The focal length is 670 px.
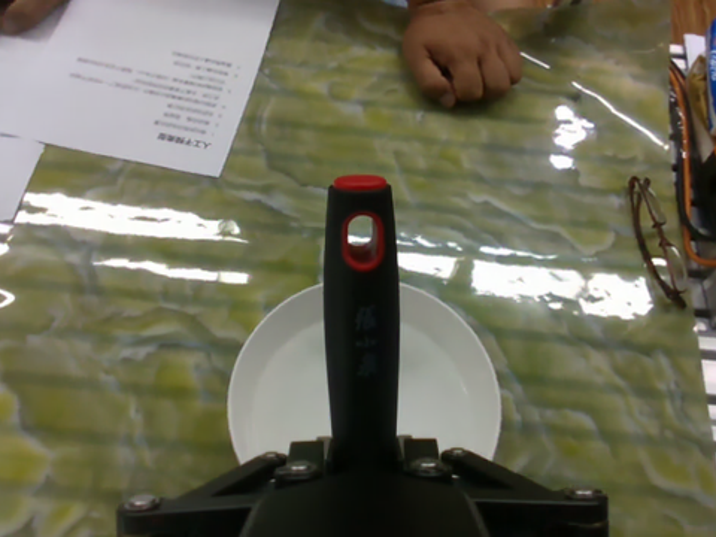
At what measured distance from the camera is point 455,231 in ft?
2.029

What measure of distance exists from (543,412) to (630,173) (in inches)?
10.63

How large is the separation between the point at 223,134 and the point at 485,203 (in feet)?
0.857

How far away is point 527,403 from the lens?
21.43 inches

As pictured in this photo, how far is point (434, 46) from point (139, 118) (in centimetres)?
29.9

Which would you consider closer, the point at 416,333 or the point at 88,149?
the point at 416,333

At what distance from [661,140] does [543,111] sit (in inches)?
4.83

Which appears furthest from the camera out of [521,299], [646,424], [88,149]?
[88,149]

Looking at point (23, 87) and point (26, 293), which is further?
point (23, 87)

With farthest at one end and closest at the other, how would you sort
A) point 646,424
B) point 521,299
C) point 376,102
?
point 376,102, point 521,299, point 646,424

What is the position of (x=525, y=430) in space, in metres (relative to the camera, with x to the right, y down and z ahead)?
(0.133, 0.129, 0.534)

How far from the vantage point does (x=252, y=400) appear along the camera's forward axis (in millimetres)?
480

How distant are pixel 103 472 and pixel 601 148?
1.765 feet

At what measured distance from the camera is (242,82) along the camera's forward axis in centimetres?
68.7

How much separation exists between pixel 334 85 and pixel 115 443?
400 millimetres

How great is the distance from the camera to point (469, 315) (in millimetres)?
579

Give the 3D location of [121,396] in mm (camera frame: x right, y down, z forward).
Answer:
(-182, 98, 529)

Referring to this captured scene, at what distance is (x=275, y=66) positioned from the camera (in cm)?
70.1

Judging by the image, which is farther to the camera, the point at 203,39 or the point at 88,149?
the point at 203,39

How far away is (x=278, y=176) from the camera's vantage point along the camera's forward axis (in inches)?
25.07

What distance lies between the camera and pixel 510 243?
616 mm

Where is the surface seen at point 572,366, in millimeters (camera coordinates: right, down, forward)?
(180, 82, 562)

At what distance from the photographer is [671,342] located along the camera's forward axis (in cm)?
57.8
